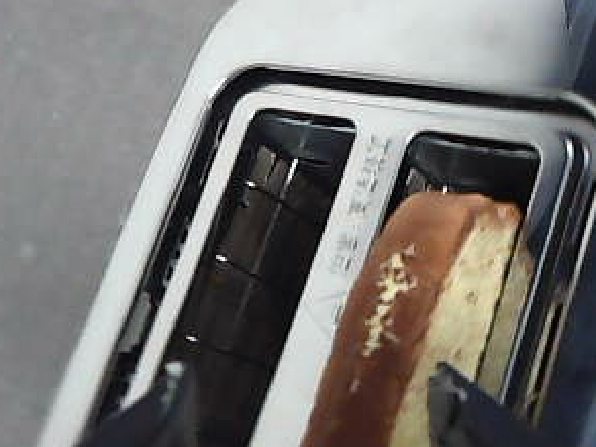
Query: How far off is the bread at (x=405, y=413) from whoever took this picture (millimeters)? Use a full sentence.
Result: Looking through the camera, the bread at (x=405, y=413) is about 178 mm away.
Query: Tell me how far it is between the bread at (x=405, y=413) and point (x=178, y=145). Measure in millimeters. Use a full sentence.
Result: Between the bread at (x=405, y=413) and point (x=178, y=145), the distance is 141 mm.
Query: Where along the depth axis is point (x=252, y=160), counting from the camera (millimeters)? Use a full sentence.
Result: Point (x=252, y=160) is at a depth of 288 mm.
Query: Tell me if point (x=548, y=152) is farther away than point (x=178, y=145).
Result: No.
Query: What is the distance between the camera and point (x=348, y=62) (millimeters)? Use a full sentence.
Result: From the look of it, point (x=348, y=62) is 270 mm from the camera.
Query: If you measured straight from point (x=258, y=109) to point (x=292, y=199) with a ruler, what would you get (millimeters)? Use a full sentence.
Result: distance from point (x=258, y=109) to point (x=292, y=199) is roughly 36 mm
